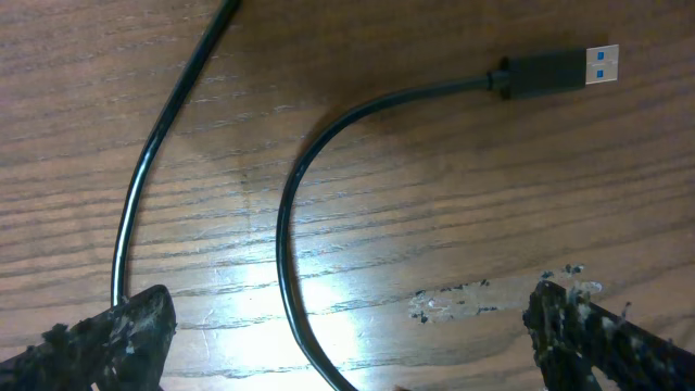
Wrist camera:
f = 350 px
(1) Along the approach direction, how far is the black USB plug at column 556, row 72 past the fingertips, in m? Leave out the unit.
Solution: 0.058
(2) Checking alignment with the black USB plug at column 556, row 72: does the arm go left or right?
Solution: right
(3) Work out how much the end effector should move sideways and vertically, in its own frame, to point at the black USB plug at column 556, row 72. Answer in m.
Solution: right by 0.074, up by 0.059
